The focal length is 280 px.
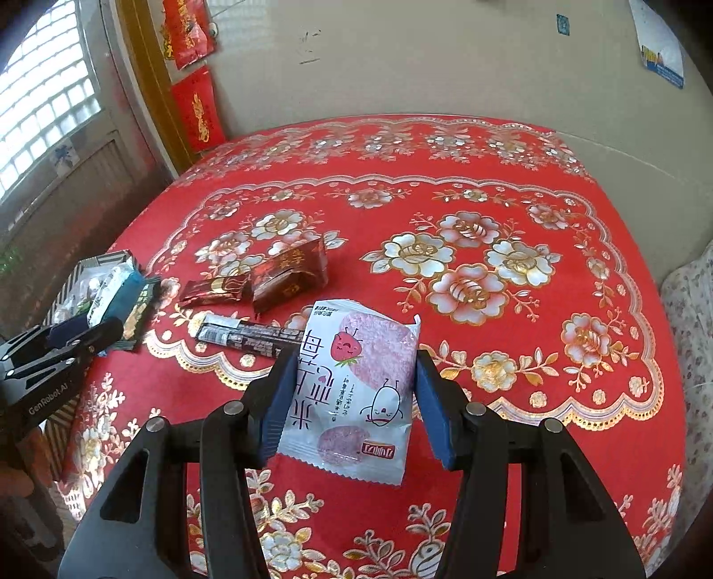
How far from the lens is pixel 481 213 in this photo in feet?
0.804

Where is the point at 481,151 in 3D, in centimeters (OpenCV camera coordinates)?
(18.9, -20.8, 33.6)

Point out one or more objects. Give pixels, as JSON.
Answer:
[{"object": "floral cushion", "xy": [695, 321]}]

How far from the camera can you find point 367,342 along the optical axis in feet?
0.379

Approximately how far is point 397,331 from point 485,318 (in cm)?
9.3

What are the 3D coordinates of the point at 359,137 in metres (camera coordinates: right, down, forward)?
(0.011, -0.268, 0.425)

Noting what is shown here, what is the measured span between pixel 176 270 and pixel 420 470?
31.0 cm

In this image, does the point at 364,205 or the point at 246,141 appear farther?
the point at 246,141

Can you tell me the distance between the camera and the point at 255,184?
37.0 cm

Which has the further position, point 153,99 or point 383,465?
point 153,99

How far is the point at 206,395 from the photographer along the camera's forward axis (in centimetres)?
17.1

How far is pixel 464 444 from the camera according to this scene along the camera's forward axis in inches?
2.50

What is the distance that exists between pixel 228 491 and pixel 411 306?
166mm

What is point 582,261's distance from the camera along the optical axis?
18.4cm

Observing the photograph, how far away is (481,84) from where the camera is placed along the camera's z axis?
0.395 metres

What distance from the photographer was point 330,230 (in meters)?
0.263

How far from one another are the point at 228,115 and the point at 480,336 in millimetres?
787

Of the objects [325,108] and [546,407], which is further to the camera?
[325,108]
